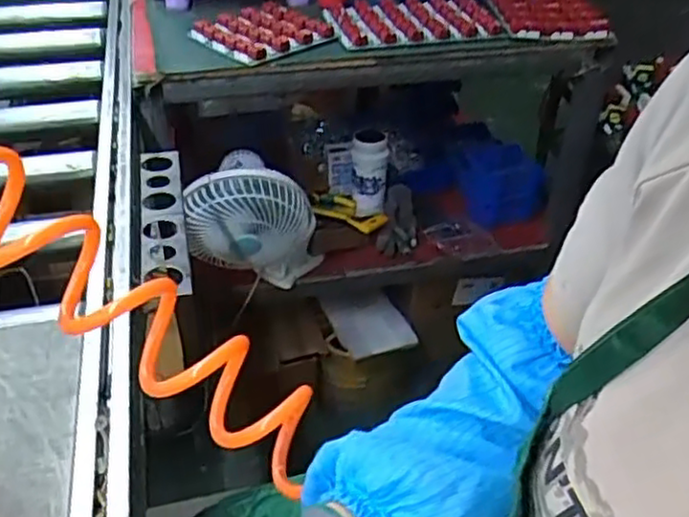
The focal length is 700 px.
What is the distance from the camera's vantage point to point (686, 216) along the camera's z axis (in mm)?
263

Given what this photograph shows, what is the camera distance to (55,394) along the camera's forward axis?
0.553 m

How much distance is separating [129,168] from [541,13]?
27.41 inches

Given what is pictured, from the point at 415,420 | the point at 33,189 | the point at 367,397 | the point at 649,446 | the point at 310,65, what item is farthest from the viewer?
the point at 367,397

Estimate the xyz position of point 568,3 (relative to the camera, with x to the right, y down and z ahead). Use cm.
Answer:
(36.6, -41.6, 114.5)

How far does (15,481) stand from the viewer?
497 millimetres

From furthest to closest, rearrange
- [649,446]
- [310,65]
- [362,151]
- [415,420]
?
[362,151] > [310,65] > [415,420] > [649,446]

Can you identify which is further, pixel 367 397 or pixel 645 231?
pixel 367 397

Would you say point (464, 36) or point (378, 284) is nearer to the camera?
point (464, 36)

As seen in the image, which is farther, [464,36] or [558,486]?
[464,36]

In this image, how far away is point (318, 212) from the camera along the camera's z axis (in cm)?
131.8

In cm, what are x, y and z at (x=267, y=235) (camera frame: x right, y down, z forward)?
(-11.8, -3.6, 107.3)

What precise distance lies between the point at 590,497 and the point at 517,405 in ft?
0.333

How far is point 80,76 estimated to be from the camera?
1089mm

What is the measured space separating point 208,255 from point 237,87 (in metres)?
0.257

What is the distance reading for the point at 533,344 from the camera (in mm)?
386

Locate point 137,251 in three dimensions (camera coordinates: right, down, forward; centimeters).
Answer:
(-21.0, -0.7, 71.4)

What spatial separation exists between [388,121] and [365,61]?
60.1 centimetres

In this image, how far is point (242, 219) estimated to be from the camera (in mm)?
1043

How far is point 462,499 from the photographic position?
330mm

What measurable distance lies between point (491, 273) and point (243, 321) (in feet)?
1.616

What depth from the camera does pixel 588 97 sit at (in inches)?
46.12

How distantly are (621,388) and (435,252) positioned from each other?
1.008 m
